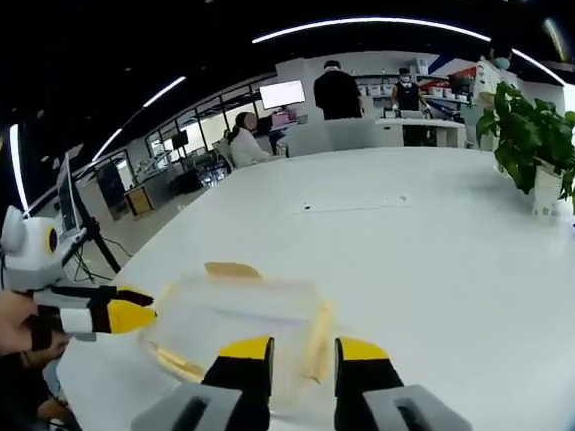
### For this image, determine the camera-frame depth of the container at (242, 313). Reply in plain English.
Somewhere near 0.24 meters.

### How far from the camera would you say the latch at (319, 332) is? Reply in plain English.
0.19 meters from the camera.

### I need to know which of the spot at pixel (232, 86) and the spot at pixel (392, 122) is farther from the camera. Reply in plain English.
That would be the spot at pixel (232, 86).

